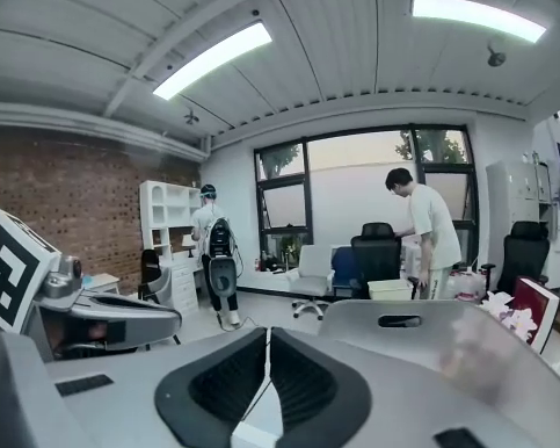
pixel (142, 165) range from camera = 7.1 ft
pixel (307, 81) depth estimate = 6.1 ft
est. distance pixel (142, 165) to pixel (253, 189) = 6.0 ft
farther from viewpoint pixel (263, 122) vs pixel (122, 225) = pixel (263, 122)
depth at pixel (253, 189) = 9.8 ft
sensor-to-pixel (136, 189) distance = 6.8 ft
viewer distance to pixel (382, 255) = 5.4 ft
